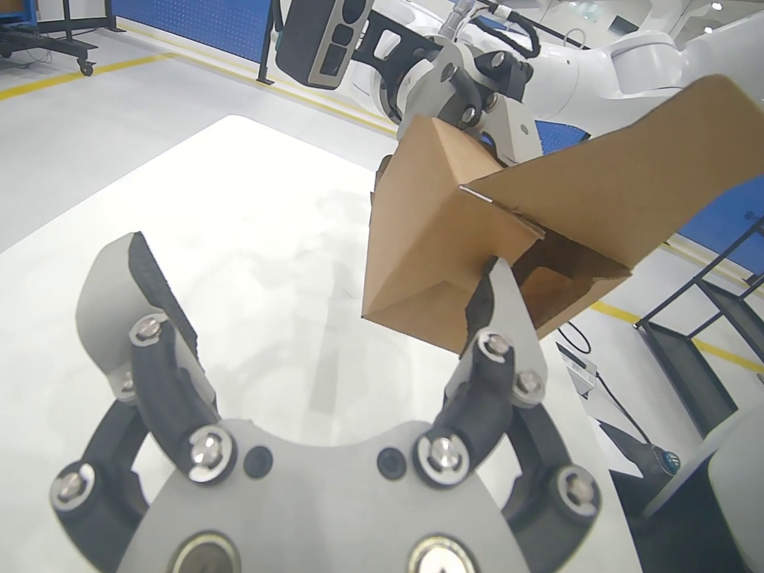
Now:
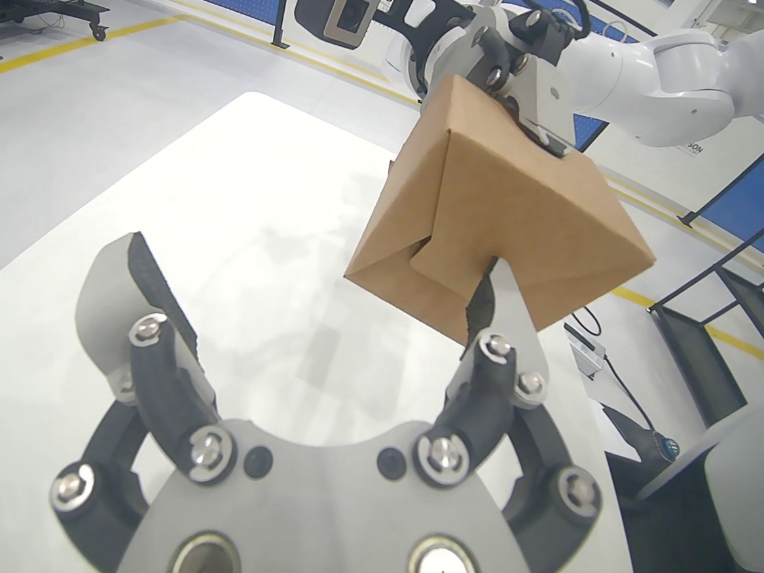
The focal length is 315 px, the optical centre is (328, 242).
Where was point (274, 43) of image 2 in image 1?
[259, 79]
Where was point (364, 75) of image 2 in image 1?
[346, 109]
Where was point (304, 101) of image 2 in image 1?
[289, 133]
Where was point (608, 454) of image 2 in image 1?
[612, 472]
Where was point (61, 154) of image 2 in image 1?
[42, 184]
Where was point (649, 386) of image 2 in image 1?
[643, 402]
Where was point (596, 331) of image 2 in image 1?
[586, 349]
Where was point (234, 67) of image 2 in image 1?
[219, 101]
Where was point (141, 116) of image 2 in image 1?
[126, 146]
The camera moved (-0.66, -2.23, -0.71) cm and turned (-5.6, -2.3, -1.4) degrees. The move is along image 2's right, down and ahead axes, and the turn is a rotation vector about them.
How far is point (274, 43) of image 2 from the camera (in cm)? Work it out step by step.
Same point in image 1: (259, 79)
Lens distortion: small
Corrected for the turn = (259, 79) rotated by (5.6, 2.3, 1.4) degrees = (273, 38)
Shift in y = 38 - 43 = -5 px, too small to triangulate
Estimated depth ≈ 273.3 cm
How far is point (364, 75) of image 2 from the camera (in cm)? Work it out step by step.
Same point in image 1: (346, 109)
Lens distortion: small
Corrected for the turn = (346, 109) rotated by (5.6, 2.3, 1.4) degrees = (364, 71)
Shift in y = 71 - 75 = -4 px, too small to triangulate
Estimated depth ≈ 276.4 cm
